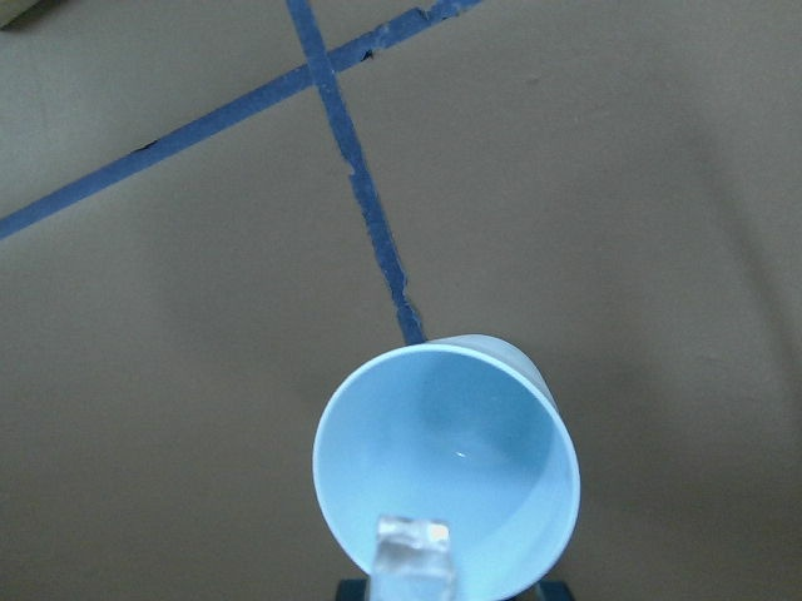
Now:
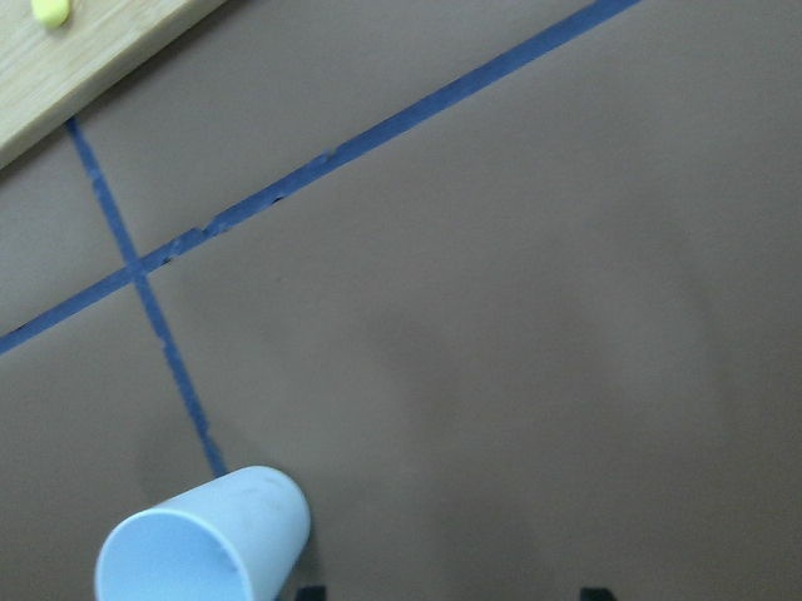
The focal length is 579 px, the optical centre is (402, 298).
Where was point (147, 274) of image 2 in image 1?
[337, 74]
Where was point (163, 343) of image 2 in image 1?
[352, 169]
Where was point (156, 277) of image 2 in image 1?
[350, 78]
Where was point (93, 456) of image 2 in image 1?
[238, 316]
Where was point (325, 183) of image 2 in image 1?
out of view
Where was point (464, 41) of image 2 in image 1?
out of view
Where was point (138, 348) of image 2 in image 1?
[315, 175]
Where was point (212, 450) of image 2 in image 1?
[409, 314]
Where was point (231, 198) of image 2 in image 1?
out of view
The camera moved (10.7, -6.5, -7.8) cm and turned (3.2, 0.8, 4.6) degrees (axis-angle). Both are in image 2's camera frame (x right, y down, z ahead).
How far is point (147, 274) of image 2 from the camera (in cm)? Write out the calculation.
In image 1: (337, 74)
Lens distortion: small
Without the rotation = (337, 74) rotated by (-3.2, -0.8, -4.6) degrees = (314, 116)
Disparity in x = 314 - 147 = 167 px
Pixels from centre = 314 - 402 = -88 px
Depth = (focal length × move right - pixels from centre × move ahead) / disparity = (579 × 10.7 - (-88) × (-7.8)) / 167 = (6195.3 - 686.4) / 167 = 5508.9 / 167 = 33.0 cm
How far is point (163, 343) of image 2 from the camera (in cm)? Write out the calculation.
In image 1: (352, 169)
Lens distortion: small
Without the rotation = (352, 169) rotated by (-3.2, -0.8, -4.6) degrees = (336, 207)
Disparity in x = 336 - 163 = 173 px
Pixels from centre = 336 - 402 = -66 px
Depth = (focal length × move right - pixels from centre × move ahead) / disparity = (579 × 10.7 - (-66) × (-7.8)) / 173 = (6195.3 - 514.8) / 173 = 5680.5 / 173 = 32.8 cm
